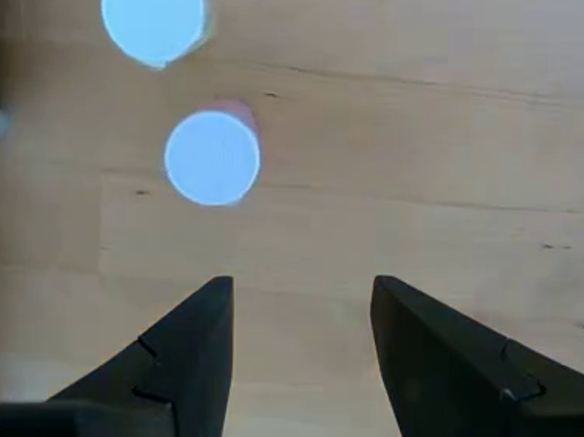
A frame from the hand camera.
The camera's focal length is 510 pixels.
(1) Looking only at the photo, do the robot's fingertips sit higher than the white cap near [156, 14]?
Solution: no
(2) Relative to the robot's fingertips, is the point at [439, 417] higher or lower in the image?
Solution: lower
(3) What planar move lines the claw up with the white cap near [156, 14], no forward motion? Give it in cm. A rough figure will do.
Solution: left by 3, then up by 6
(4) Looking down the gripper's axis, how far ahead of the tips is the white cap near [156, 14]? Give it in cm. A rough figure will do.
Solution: 4
